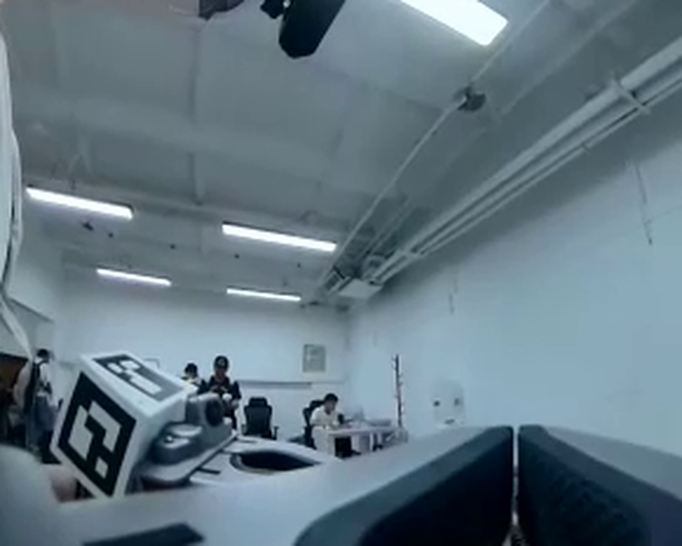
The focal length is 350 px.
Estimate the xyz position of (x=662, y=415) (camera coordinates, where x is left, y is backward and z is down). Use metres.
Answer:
(-1.733, -1.392, 0.909)

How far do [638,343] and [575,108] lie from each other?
1875 mm

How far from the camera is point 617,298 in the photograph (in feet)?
5.898

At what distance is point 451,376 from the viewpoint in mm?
3711

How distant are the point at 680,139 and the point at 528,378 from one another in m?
2.191

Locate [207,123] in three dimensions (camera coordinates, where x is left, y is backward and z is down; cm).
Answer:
(146.3, -378.8, -148.9)

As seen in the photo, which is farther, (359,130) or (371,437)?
(371,437)

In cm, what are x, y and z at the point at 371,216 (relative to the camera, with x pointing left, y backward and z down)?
(-38.3, -486.3, -75.1)

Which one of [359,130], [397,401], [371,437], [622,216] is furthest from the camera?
[371,437]

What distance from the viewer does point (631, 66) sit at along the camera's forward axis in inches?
64.27

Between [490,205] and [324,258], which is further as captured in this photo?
[324,258]

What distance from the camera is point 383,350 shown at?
5676mm

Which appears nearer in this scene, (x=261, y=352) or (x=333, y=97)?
(x=333, y=97)

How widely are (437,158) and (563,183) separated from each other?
1465mm

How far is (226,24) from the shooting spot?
267.2 cm

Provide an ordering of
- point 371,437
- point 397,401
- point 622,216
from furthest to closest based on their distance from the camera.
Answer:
point 371,437
point 397,401
point 622,216

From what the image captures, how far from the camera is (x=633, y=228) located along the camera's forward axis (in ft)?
5.624

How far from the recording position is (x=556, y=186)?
97.14 inches

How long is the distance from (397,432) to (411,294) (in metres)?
1.836

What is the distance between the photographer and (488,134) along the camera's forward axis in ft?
10.147

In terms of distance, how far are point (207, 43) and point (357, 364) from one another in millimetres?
5589

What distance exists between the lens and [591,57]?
1906 millimetres

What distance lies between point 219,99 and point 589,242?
3573mm
